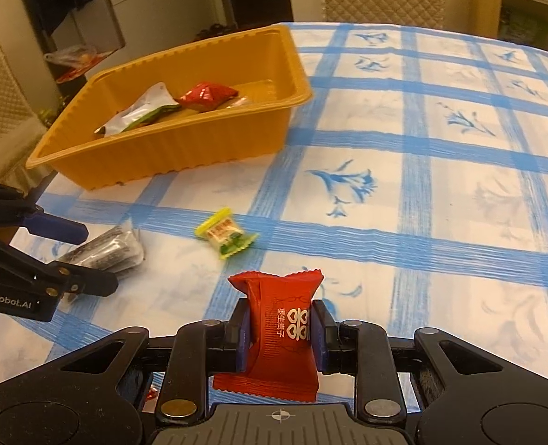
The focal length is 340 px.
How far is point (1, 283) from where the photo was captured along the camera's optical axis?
0.449ft

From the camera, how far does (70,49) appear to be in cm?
180.3

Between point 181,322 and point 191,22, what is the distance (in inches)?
115.51

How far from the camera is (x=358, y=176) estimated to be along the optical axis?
27.7 centimetres

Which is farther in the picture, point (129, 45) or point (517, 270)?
point (129, 45)

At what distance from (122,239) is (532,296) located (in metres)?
0.29

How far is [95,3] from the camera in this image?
5.513 ft

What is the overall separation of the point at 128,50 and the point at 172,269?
228.5 cm

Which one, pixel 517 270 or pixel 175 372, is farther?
pixel 517 270

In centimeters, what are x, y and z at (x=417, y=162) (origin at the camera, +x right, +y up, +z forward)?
(12.2, 5.2, 27.8)

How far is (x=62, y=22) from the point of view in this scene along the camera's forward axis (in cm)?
163.1

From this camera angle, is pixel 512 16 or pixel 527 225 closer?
pixel 527 225

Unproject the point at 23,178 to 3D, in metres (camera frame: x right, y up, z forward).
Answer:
(-1.189, 0.208, 1.327)

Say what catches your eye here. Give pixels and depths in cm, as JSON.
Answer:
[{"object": "yellow-green candy", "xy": [228, 233], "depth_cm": 24.3}, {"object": "red snack packet", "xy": [281, 340], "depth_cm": 12.7}, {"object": "orange tray", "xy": [170, 149], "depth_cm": 29.0}]

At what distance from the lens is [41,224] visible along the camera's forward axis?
224 mm

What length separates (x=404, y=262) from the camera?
21.7 centimetres

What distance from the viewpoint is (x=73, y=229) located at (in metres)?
0.25

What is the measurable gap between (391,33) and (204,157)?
410mm
